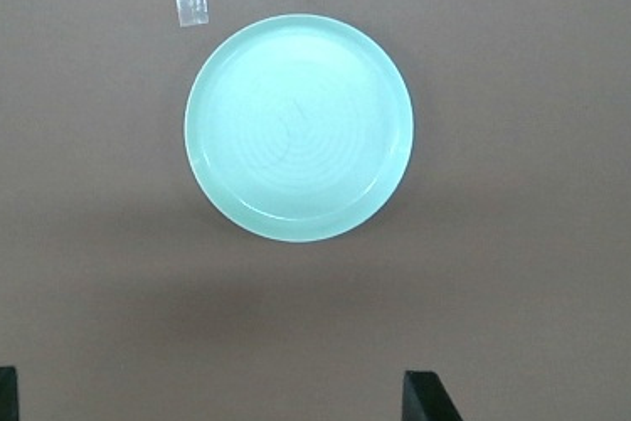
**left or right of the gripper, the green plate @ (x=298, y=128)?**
Pretty sure it's right.

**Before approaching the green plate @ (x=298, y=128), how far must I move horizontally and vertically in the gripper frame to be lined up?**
It's 1.8 in right and 1.5 in up.

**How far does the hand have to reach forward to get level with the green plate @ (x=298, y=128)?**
15.0 in along the approach axis.

